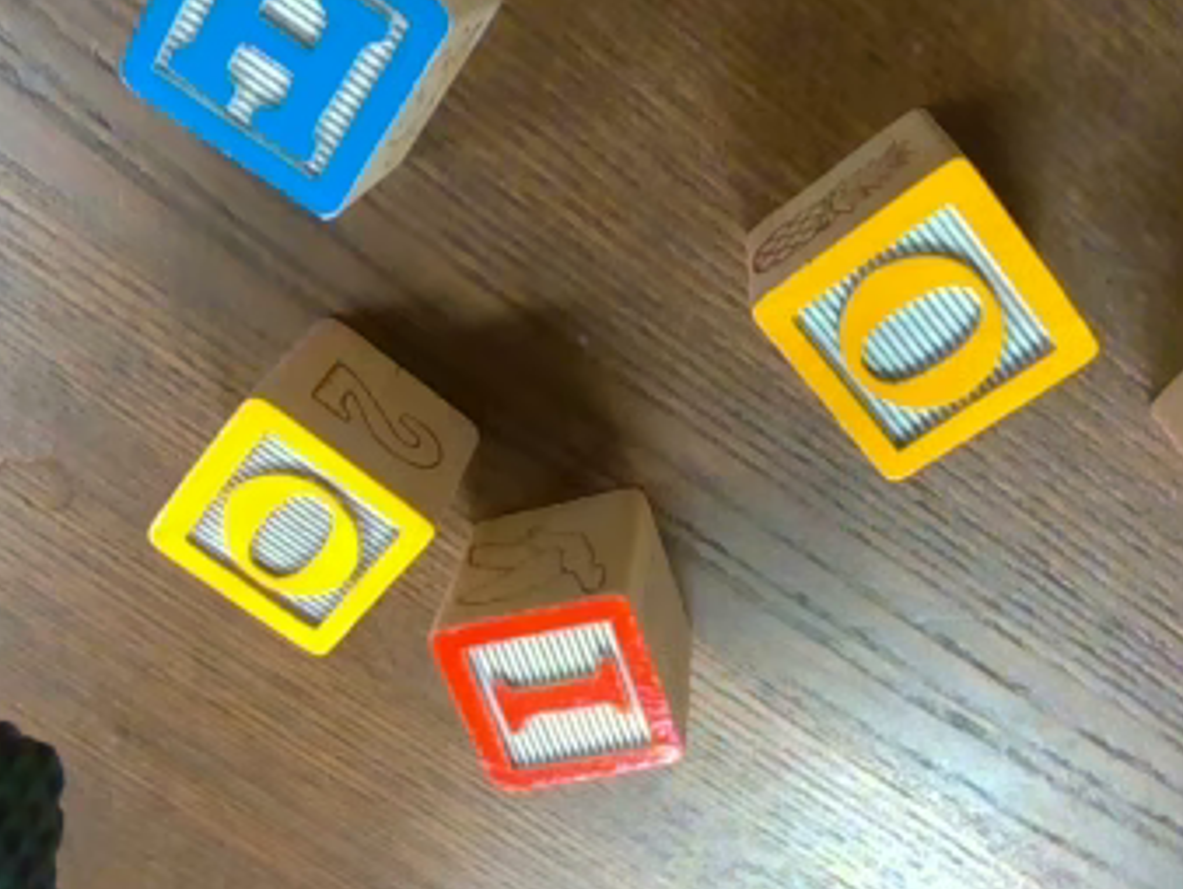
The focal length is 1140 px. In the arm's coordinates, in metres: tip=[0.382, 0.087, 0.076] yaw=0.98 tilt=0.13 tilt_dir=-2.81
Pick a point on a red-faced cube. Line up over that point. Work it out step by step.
Red-faced cube: pixel (565, 635)
Spot straight below the gripper: (671, 398)
Gap right in the image ≈ -0.012 m
Gap up in the image ≈ -0.024 m
Image right, in the arm's axes = (cos(yaw), sin(yaw)) = (cos(0.98), sin(0.98)) = (0.557, 0.830)
Image up, in the arm's axes = (-sin(yaw), cos(yaw)) = (-0.830, 0.557)
Move = gap right × image right + gap up × image up = -0.012 × (0.557, 0.830) + (-0.024) × (-0.830, 0.557) = (0.013, -0.023) m
Goal = tip + move = (0.382, 0.087) + (0.013, -0.023) = (0.395, 0.064) m
Distance to move = √(0.013² + (-0.023)²) = 0.026 m
Lined up to begin with (within 0.02 m)? 0.026 ≥ 0.02, so no
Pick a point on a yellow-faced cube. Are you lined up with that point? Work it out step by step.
Yellow-faced cube: pixel (915, 313)
Spot straight below the gripper: (671, 398)
Gap right in the image ≈ 0.030 m
Gap up in the image ≈ 0.025 m
Image right, in the arm's axes = (cos(yaw), sin(yaw)) = (cos(0.98), sin(0.98)) = (0.557, 0.830)
Image up, in the arm's axes = (-sin(yaw), cos(yaw)) = (-0.830, 0.557)
Move = gap right × image right + gap up × image up = 0.030 × (0.557, 0.830) + 0.025 × (-0.830, 0.557) = (-0.004, 0.039) m
Goal = tip + move = (0.382, 0.087) + (-0.004, 0.039) = (0.378, 0.126) m
Distance to move = √((-0.004)² + 0.039²) = 0.039 m
Lined up (within 0.02 m)? 0.039 ≥ 0.02, so no
